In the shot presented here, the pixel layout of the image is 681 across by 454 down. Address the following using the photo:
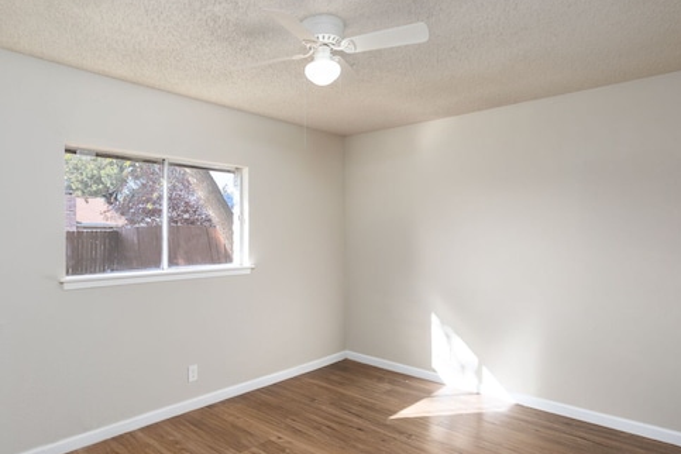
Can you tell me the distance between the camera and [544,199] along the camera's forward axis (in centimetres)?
353

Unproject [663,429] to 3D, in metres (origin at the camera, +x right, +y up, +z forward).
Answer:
(2.13, -1.35, 3.04)

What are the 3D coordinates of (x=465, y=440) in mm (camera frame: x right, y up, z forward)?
(835, -1443, 2966)

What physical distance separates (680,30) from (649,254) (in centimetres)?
143

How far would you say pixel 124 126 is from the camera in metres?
2.90

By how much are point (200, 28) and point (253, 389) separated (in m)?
2.90

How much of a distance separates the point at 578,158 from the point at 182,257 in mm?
3117

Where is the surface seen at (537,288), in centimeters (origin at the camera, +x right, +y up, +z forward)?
(154, -49, 354)

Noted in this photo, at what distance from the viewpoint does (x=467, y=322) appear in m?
3.91

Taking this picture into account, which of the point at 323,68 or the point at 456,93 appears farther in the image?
the point at 456,93

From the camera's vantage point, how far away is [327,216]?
4.58 metres

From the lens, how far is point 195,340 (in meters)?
3.32

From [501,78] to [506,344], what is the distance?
2.10m

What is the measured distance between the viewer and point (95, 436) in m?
2.70

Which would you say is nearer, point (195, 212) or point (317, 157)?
point (195, 212)

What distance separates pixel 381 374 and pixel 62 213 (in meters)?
3.14

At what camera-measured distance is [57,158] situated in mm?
2579

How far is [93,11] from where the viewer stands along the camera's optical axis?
1985 mm

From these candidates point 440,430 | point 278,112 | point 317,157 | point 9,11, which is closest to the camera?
point 9,11

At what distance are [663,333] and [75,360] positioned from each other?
3.86 m

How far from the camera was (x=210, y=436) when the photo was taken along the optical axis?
287cm

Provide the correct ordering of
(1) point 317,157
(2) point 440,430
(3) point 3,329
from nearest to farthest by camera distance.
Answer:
(3) point 3,329 < (2) point 440,430 < (1) point 317,157

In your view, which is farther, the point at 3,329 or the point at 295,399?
the point at 295,399
